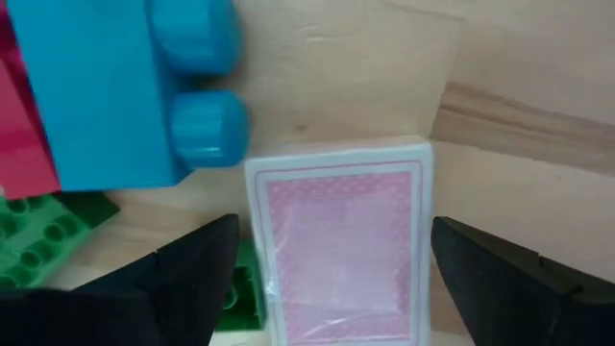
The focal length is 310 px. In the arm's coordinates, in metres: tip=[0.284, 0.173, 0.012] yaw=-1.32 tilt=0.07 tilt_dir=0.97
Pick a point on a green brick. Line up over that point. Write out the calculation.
Green brick: at (50, 221)
Where the gripper would land: (337, 224)
Error right in the picture ≈ -0.104 m
Error up in the picture ≈ 0.000 m
Picture right, in the arm's axes = (cos(yaw), sin(yaw)) = (cos(-1.32), sin(-1.32)) = (0.248, -0.969)
Picture up, in the arm's axes = (-sin(yaw), cos(yaw)) = (0.969, 0.248)
Move = error right * picture right + error up * picture up = -0.104 * (0.248, -0.969) + 0.000 * (0.969, 0.248) = (-0.026, 0.101) m
New position = tip + move = (0.284, 0.173) + (-0.026, 0.101) = (0.258, 0.274) m
Distance to move = sqrt((-0.026)^2 + 0.101^2) = 0.104 m
Lined up before moving (within 0.02 m)? 0.104 >= 0.02, so no
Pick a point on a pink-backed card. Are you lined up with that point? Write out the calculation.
Pink-backed card: at (359, 282)
Where the gripper would land: (337, 224)
Error right in the picture ≈ 0.010 m
Error up in the picture ≈ -0.024 m
Picture right, in the arm's axes = (cos(yaw), sin(yaw)) = (cos(-1.32), sin(-1.32)) = (0.248, -0.969)
Picture up, in the arm's axes = (-sin(yaw), cos(yaw)) = (0.969, 0.248)
Move = error right * picture right + error up * picture up = 0.010 * (0.248, -0.969) + (-0.024) * (0.969, 0.248) = (-0.021, -0.016) m
New position = tip + move = (0.284, 0.173) + (-0.021, -0.016) = (0.263, 0.157) m
Distance to move = sqrt((-0.021)^2 + (-0.016)^2) = 0.026 m
Lined up (within 0.02 m)? 0.026 >= 0.02, so no
